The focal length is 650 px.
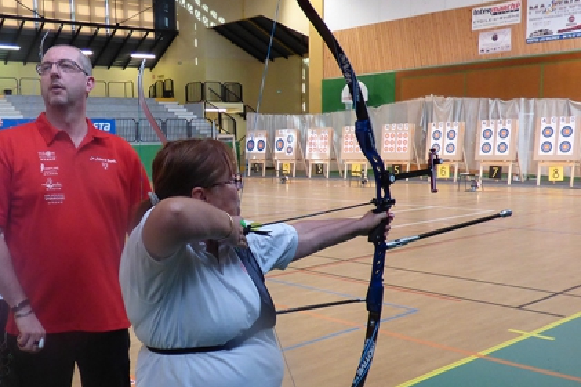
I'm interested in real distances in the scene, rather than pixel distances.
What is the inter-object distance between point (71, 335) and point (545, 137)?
1484cm

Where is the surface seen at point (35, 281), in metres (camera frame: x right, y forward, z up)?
(-0.64, 1.57, -0.22)

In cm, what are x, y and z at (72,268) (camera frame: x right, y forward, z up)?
(-55, 158, -19)

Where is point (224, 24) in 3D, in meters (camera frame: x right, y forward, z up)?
(-2.48, 24.06, 6.14)

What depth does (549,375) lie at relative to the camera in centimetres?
310

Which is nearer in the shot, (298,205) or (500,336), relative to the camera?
(500,336)

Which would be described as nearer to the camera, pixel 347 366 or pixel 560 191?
pixel 347 366

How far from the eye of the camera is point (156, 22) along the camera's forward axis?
1054 inches

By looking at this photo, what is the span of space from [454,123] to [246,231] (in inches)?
615

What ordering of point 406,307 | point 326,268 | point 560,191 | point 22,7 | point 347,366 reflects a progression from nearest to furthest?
point 347,366, point 406,307, point 326,268, point 560,191, point 22,7

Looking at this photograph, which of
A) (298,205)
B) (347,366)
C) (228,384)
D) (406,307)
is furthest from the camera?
(298,205)

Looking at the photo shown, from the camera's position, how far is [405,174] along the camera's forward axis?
1650mm

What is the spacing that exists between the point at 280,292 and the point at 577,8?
12907 mm

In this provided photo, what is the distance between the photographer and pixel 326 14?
64.4ft

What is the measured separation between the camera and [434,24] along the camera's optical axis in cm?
1755

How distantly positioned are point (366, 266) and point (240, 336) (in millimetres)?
4921

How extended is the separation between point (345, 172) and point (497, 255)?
37.9 ft

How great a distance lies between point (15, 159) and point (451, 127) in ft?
50.7

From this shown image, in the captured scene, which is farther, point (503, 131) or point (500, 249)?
point (503, 131)

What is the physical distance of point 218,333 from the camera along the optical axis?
1.14 m

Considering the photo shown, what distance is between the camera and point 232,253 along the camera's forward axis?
1208mm

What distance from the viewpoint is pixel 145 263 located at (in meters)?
1.10

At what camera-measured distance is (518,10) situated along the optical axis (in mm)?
16054
